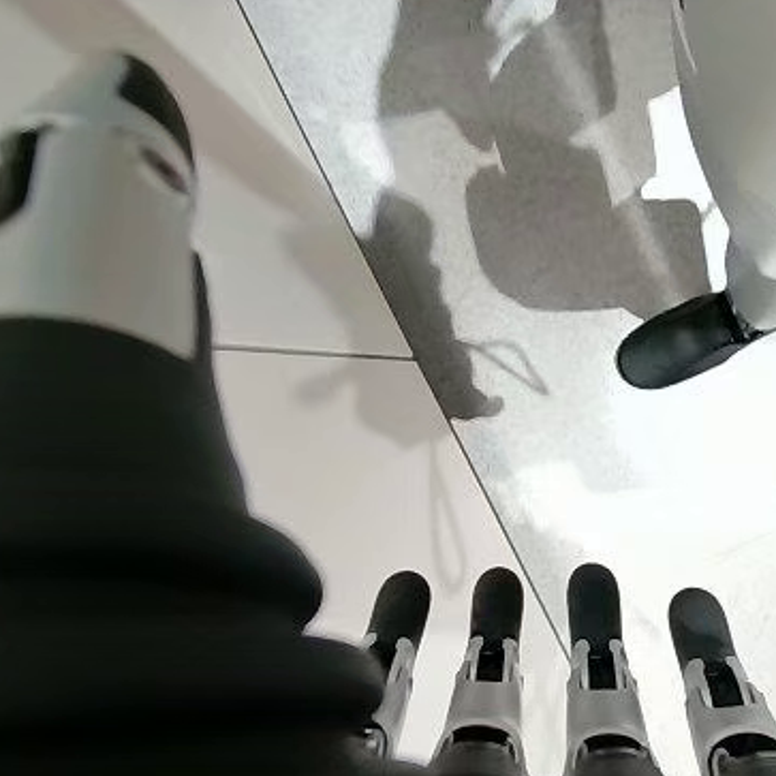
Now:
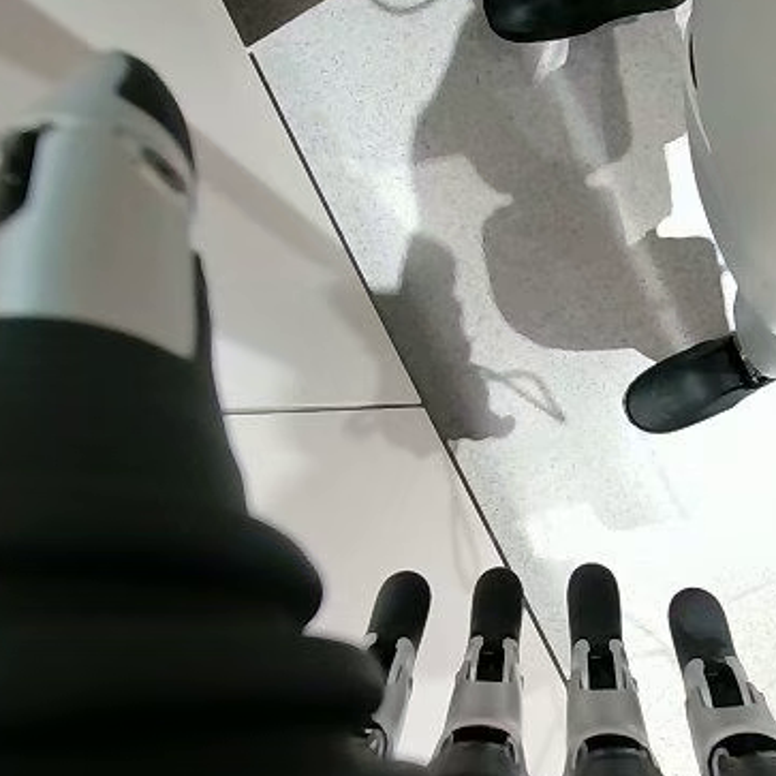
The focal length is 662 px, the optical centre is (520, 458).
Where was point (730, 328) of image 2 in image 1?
[721, 285]
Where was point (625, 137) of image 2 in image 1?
[617, 88]
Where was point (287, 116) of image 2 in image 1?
[272, 57]
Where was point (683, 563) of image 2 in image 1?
[671, 519]
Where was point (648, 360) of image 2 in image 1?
[639, 319]
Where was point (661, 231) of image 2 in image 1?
[648, 192]
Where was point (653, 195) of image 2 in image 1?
[645, 145]
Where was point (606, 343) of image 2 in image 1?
[597, 301]
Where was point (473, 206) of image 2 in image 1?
[459, 160]
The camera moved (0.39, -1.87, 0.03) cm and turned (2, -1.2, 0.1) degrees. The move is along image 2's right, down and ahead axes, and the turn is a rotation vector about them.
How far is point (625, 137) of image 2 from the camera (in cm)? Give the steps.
Same point in image 1: (617, 88)
Lens distortion: too large to triangulate
Depth ≈ 63.7 cm
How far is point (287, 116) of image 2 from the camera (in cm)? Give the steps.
Same point in image 1: (272, 57)
Lens distortion: too large to triangulate
Depth ≈ 66.7 cm
